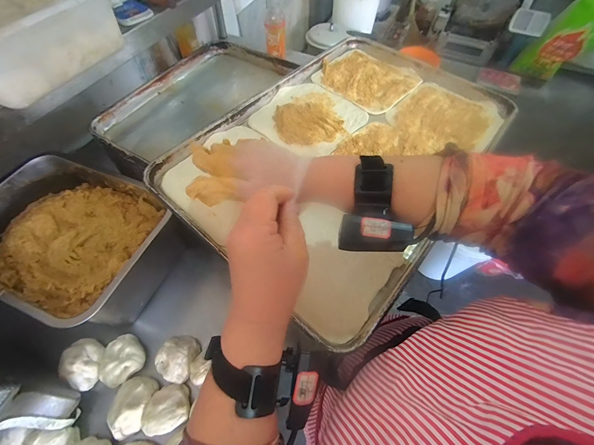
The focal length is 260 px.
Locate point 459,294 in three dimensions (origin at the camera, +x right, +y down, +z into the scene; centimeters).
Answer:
(83.3, 36.9, 135.4)

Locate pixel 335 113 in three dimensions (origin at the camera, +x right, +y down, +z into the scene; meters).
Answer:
(0.075, -0.212, 0.514)

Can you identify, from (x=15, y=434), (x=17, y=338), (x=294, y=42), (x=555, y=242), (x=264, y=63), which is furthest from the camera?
(x=294, y=42)

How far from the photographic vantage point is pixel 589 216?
0.637 feet

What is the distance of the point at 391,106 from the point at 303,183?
15.67 inches

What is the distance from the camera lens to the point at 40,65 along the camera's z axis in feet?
1.232

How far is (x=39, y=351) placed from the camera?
0.497m

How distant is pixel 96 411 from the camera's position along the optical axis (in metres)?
0.446

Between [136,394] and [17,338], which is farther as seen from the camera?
[17,338]

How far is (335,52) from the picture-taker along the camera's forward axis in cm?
61.9

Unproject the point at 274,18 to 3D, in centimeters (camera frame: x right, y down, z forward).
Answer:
(-7.1, -63.4, 82.1)

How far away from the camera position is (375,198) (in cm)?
26.0

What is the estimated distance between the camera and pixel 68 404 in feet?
1.346

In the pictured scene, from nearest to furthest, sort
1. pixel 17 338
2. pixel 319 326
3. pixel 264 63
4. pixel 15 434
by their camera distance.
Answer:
pixel 319 326 → pixel 15 434 → pixel 17 338 → pixel 264 63

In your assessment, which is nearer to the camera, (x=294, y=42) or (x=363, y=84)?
(x=363, y=84)

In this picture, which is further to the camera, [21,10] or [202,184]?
[21,10]

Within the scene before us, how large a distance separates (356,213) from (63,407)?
0.527 m

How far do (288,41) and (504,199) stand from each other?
71.19 inches

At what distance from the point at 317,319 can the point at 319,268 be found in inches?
2.59

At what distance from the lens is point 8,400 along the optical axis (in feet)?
1.039

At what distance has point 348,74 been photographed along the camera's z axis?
23.01 inches

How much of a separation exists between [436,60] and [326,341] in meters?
1.999

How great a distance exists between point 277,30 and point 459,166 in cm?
85.2
